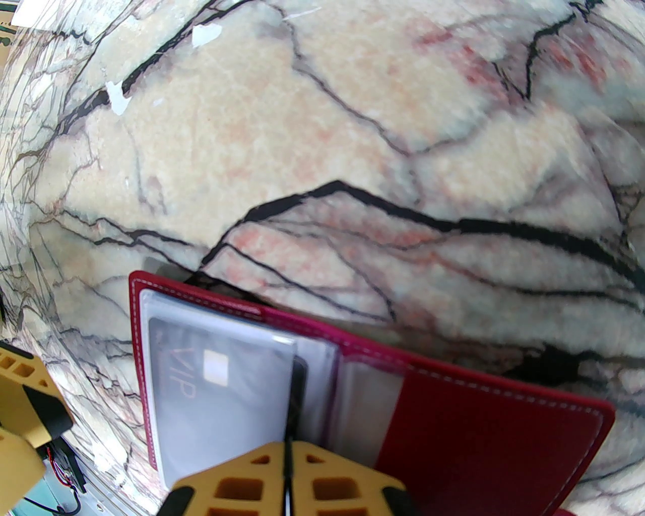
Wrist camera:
Looking at this photo, would you say the spot at pixel (26, 376) is nearer to the camera than the spot at pixel (128, 401)? Return a boolean.
=> True
Looking at this photo, would you say the spot at pixel (138, 165) is nearer to the camera than the spot at pixel (280, 93)? Return a boolean.
=> False
Looking at this photo, would you say the spot at pixel (485, 361) is nearer to the camera than the spot at pixel (280, 317)? Return a boolean.
=> True
From the camera's point of view, is the spot at pixel (253, 417) more than 20 cm away? Return a boolean.
=> False
